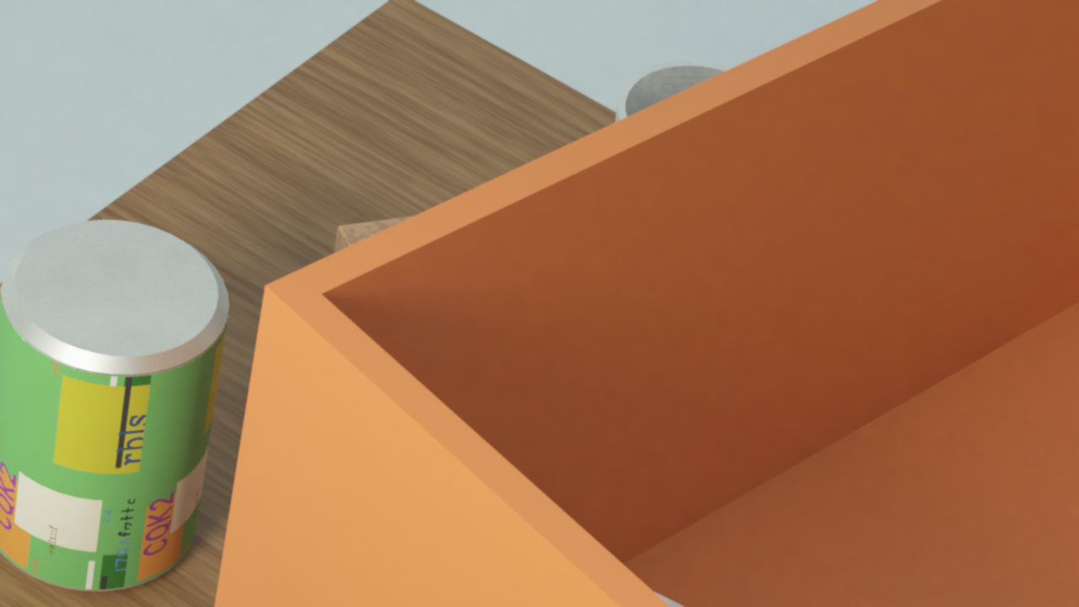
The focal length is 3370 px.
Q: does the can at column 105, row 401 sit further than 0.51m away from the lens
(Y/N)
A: Y.
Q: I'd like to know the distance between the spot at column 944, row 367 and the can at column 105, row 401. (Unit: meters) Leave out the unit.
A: 0.36
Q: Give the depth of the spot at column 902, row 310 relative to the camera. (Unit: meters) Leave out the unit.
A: 1.23
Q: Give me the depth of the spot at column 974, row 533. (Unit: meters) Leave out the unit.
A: 1.24
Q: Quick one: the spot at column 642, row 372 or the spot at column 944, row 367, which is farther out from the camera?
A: spot at column 944, row 367
